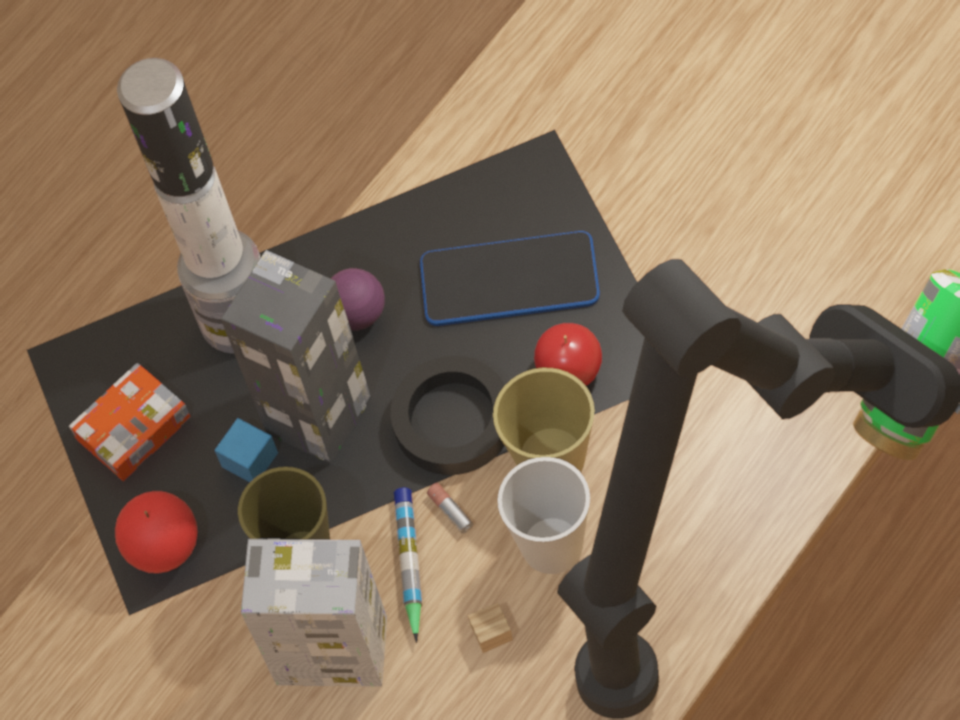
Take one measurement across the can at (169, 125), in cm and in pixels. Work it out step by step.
True size ~ 5.1 cm
Edge pixels: (136, 139), (195, 115)
Size in pixels = sqrt((195 - 136)**2 + (139 - 115)**2) = 64 px
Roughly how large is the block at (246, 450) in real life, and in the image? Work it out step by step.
True size ~ 4.6 cm
Edge pixels: (225, 436), (267, 465)
Size in pixels = sqrt((267 - 225)**2 + (465 - 436)**2) = 51 px
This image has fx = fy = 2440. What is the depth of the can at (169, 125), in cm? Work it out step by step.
Distance from the camera = focal length * true size / size in pixels = 2440 * 5.1 / 64 = 194.4 cm
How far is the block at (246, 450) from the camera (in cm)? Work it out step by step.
Distance from the camera = focal length * true size / size in pixels = 2440 * 4.6 / 51 = 220.1 cm
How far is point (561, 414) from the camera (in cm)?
214.8
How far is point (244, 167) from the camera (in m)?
3.314
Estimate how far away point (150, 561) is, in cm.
210.2
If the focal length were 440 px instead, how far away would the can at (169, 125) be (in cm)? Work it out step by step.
Distance from the camera = focal length * true size / size in pixels = 440 * 5.1 / 64 = 35.1 cm
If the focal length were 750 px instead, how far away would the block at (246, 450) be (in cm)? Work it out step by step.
Distance from the camera = focal length * true size / size in pixels = 750 * 4.6 / 51 = 67.6 cm
